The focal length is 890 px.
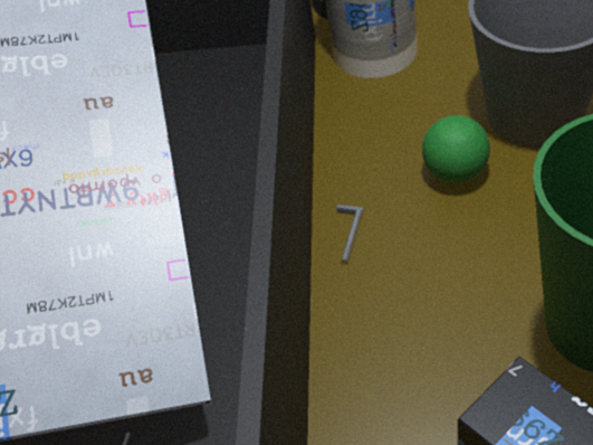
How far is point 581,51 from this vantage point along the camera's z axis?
470mm

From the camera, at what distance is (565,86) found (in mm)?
492

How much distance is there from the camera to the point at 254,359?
12.90 inches

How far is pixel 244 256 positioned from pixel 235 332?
0.05 metres

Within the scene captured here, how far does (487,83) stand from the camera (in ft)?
1.70

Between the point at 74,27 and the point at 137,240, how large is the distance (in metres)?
0.13

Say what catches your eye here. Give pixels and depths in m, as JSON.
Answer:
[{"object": "hex key", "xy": [353, 228], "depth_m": 0.513}, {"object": "ball", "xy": [456, 149], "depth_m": 0.501}, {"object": "box", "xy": [539, 434], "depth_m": 0.390}]

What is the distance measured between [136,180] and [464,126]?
186 mm

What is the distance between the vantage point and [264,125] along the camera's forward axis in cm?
40.8

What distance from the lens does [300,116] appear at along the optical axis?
1.659ft

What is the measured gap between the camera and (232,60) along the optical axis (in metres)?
0.63

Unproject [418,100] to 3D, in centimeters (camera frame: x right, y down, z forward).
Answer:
(8.0, -8.0, 58.2)

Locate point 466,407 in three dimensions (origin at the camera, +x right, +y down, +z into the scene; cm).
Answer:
(8.3, 9.0, 43.4)

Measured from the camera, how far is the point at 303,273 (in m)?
0.46
